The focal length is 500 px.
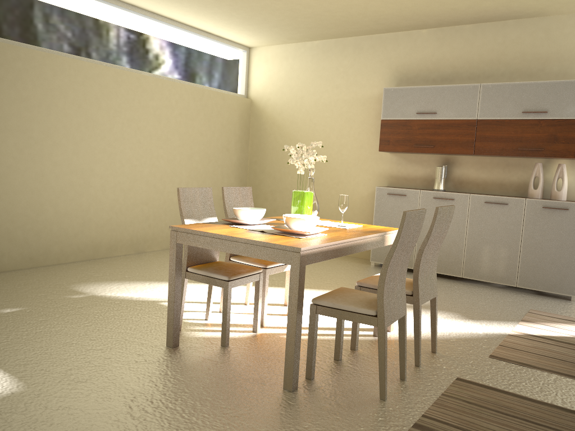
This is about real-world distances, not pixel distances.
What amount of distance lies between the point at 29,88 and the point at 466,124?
183 inches

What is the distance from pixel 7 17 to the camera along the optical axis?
15.7ft

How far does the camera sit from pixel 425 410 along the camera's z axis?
2.57 m

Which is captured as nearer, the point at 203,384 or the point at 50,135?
the point at 203,384

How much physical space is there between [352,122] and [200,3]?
8.12ft

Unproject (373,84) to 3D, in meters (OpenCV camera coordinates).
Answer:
(1.14, -1.74, 6.60)

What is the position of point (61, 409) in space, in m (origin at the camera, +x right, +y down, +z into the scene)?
(-1.07, 0.92, 2.36)

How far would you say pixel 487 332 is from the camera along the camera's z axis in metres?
3.92

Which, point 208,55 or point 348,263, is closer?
point 348,263

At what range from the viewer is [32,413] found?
2.31 meters

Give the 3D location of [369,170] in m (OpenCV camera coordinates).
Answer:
(1.10, -0.60, 6.70)

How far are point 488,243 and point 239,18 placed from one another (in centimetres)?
402

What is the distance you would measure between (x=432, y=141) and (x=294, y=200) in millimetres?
2956

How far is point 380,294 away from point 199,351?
4.18 ft

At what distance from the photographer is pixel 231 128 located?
24.4ft

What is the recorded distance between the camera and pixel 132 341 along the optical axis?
3.28m

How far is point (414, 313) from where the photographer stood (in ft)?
10.3

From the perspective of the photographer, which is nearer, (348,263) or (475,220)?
(475,220)

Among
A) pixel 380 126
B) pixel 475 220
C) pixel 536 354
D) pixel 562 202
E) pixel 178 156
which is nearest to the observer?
pixel 536 354

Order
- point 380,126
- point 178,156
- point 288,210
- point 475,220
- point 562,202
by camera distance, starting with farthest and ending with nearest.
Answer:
point 288,210 → point 178,156 → point 380,126 → point 475,220 → point 562,202

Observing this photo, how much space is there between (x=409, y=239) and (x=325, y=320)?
1.50 metres

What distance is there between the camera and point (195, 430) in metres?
2.25

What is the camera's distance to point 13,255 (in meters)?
4.97
